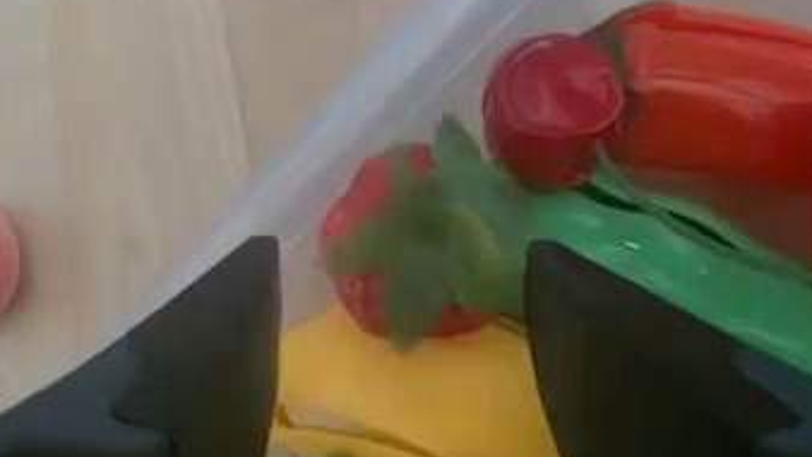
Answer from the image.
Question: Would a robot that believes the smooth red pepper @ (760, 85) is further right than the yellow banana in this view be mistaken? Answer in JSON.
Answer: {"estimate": "no"}

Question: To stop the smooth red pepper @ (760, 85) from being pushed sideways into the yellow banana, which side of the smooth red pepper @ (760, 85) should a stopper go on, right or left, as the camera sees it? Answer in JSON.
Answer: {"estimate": "left"}

